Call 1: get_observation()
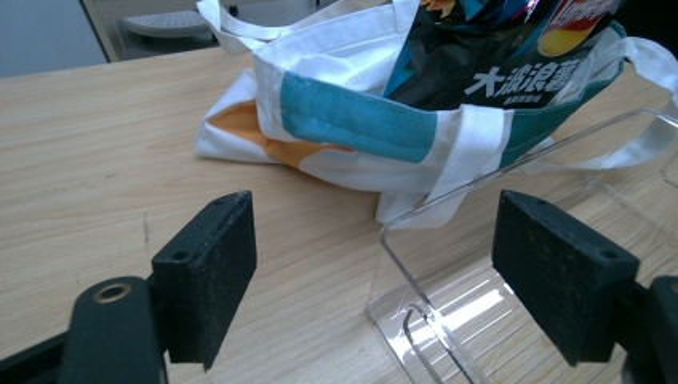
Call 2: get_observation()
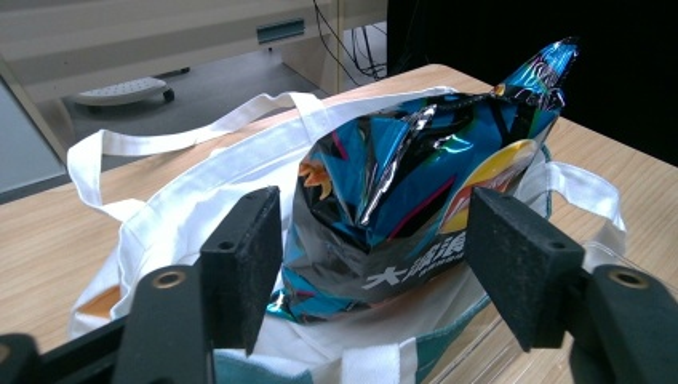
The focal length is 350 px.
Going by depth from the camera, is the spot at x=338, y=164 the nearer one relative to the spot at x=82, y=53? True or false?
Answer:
True.
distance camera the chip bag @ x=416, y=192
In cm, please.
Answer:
13.2 cm.
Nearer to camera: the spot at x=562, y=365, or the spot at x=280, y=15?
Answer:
The spot at x=562, y=365.
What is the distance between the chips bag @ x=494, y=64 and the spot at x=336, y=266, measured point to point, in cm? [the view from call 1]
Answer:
16.1 cm.
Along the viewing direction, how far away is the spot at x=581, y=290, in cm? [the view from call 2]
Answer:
6.7 cm.
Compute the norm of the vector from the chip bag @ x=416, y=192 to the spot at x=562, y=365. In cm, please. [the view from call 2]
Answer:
20.1 cm.
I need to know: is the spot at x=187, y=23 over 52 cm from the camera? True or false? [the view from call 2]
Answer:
True.
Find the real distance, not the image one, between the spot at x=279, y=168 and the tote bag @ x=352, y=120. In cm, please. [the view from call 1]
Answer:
12.5 cm.
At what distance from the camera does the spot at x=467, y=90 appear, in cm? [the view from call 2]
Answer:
53.7 cm.
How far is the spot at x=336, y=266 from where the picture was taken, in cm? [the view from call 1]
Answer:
24.0 cm.
